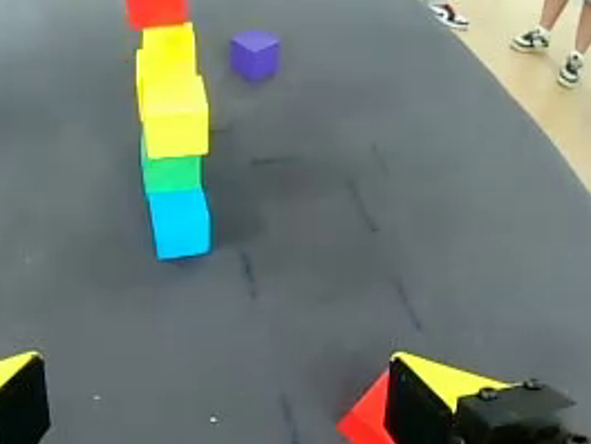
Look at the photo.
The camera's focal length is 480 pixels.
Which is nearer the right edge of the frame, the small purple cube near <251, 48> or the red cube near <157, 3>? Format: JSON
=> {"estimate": "the small purple cube"}
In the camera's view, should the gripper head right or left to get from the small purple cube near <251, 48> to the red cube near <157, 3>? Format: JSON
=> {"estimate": "left"}
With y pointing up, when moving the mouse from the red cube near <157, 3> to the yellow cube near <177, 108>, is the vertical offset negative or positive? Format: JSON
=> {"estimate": "negative"}
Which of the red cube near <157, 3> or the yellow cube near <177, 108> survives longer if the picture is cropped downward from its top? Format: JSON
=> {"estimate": "the yellow cube"}
